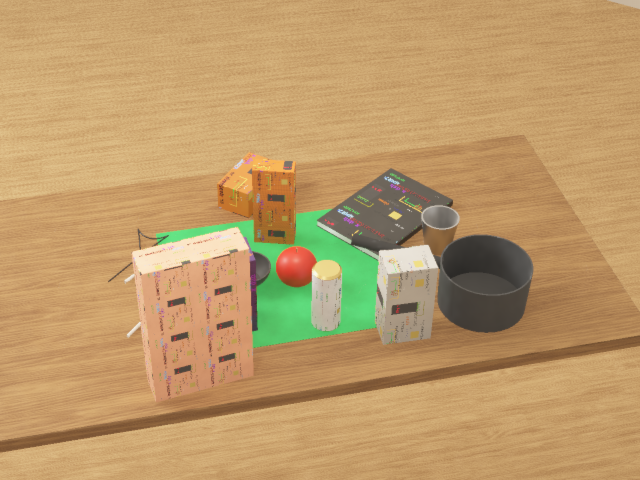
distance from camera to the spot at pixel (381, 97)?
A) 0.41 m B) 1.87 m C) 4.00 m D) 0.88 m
C
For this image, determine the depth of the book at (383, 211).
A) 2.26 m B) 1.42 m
A
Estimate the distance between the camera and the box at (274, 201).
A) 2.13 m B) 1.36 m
A
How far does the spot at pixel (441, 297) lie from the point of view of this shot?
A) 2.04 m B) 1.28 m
A
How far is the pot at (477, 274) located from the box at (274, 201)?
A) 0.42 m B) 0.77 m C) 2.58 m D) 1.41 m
A
